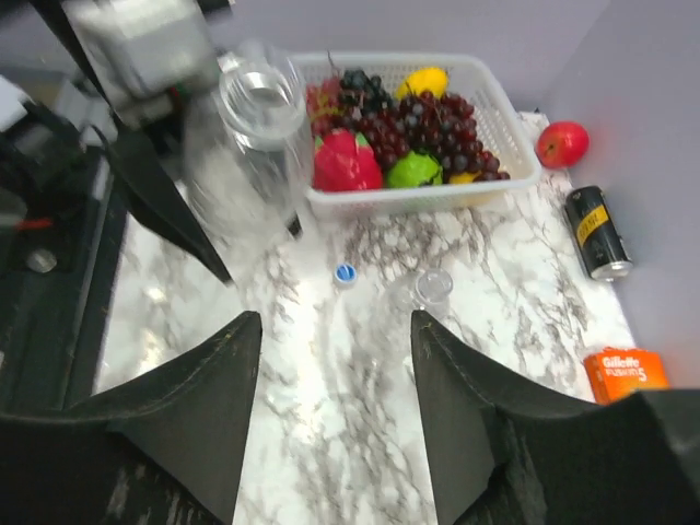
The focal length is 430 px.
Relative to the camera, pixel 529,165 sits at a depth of 60 centimetres.
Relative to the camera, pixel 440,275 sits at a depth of 37 centimetres.
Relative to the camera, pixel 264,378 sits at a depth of 50 centimetres.
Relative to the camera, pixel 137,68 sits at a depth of 17 centimetres.
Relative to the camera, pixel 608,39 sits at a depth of 67 centimetres.
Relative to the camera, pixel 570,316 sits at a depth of 62 centimetres.
